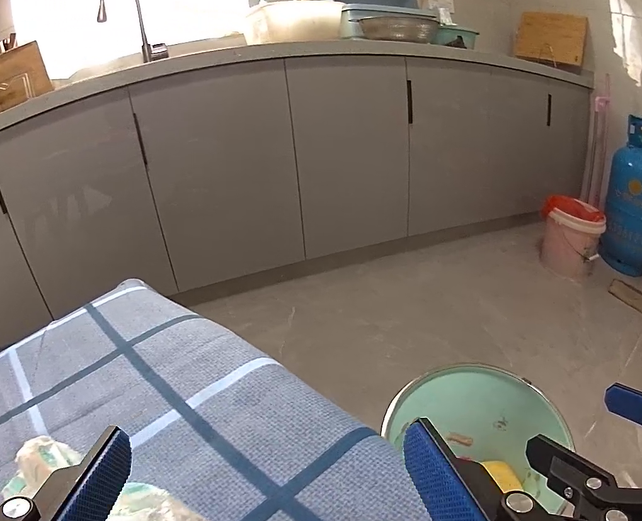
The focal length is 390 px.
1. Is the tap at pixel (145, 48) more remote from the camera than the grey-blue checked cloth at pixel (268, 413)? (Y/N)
Y
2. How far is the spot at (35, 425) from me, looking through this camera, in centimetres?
around 23.1 centimetres
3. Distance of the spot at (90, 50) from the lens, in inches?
around 45.1 inches
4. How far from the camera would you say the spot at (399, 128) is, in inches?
around 48.0 inches
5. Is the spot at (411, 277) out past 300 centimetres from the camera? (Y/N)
N
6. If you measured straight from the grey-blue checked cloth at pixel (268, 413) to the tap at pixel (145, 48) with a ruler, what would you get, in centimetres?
around 138.7 centimetres
